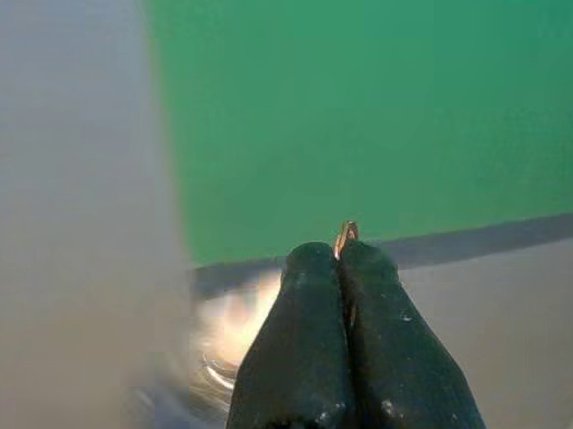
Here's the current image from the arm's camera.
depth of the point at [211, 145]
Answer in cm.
Its depth is about 28.9 cm.
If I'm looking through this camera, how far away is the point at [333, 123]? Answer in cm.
30.1 cm, roughly.
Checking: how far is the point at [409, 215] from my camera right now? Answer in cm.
Looks like 36.3 cm.
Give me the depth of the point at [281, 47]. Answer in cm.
26.8 cm.
